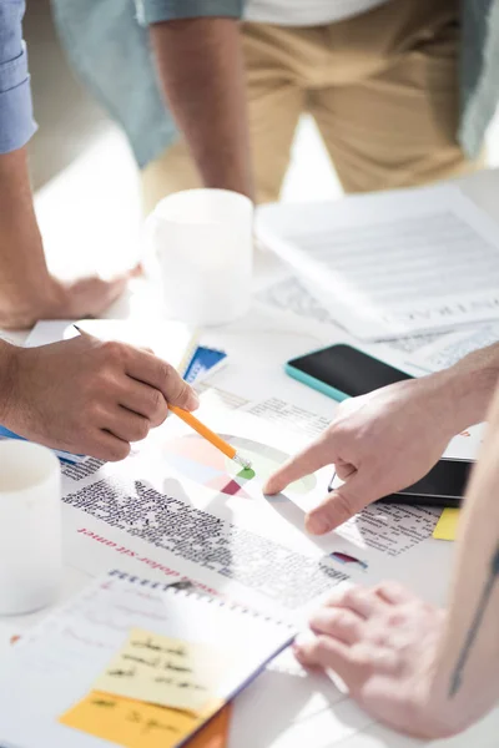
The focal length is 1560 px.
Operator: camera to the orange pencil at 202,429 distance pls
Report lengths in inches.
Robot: 47.6 in
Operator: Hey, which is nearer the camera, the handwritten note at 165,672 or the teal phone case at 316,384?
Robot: the handwritten note
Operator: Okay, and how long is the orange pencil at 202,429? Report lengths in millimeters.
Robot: 175 mm
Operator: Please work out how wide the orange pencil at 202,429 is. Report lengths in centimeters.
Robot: 0.7 cm
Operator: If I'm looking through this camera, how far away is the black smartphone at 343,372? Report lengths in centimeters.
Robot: 131.4 cm
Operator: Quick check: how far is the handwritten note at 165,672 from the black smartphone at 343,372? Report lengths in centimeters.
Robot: 40.2 cm
